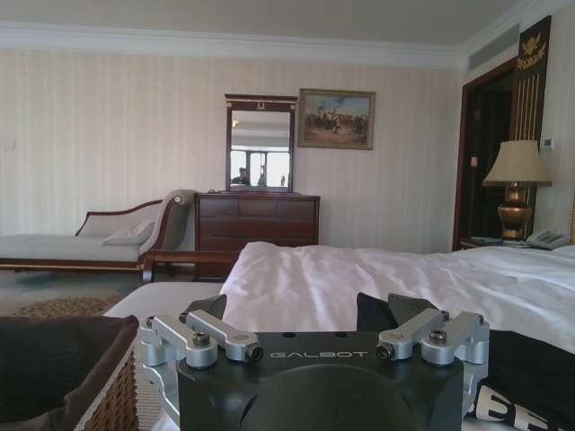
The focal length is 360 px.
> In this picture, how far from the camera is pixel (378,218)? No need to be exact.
The depth is 3.8 m.
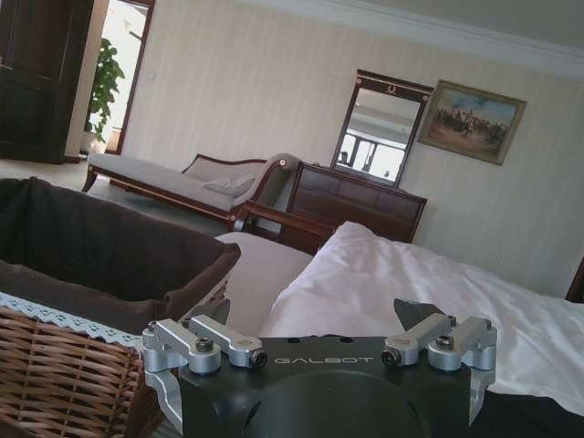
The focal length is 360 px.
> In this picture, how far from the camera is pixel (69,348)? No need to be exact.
The depth is 0.3 m.
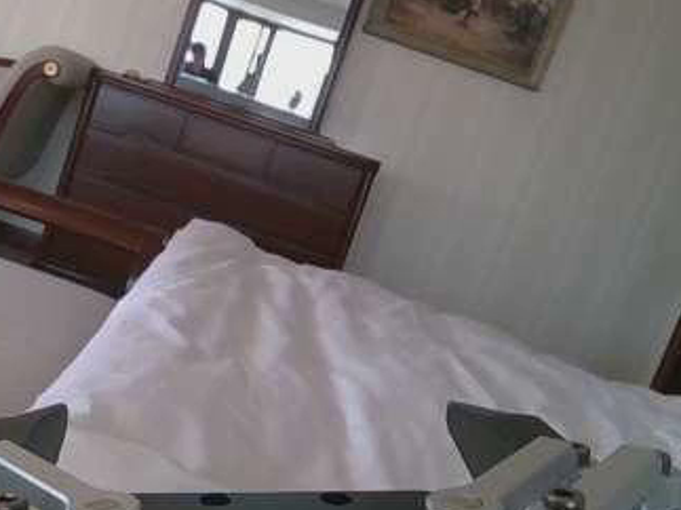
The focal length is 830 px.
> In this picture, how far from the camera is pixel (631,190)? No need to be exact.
The depth is 3.8 m.
